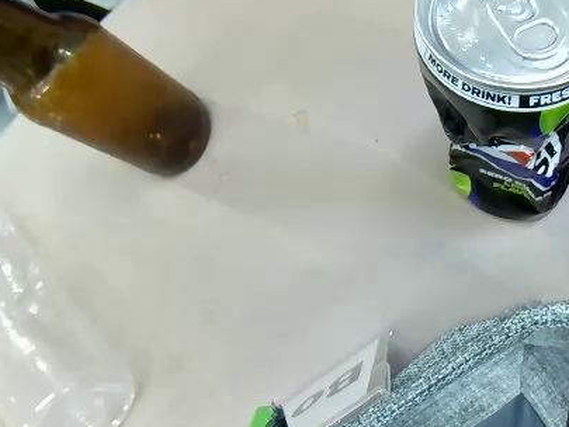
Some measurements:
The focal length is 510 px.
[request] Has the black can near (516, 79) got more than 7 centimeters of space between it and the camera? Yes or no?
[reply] yes
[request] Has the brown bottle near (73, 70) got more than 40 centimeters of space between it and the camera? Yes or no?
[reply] no
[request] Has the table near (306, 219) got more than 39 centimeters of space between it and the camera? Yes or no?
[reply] no
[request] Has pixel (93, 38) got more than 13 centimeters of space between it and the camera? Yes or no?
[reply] yes
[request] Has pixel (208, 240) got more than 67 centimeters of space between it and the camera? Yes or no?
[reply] no
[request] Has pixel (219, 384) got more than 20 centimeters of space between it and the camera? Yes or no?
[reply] yes
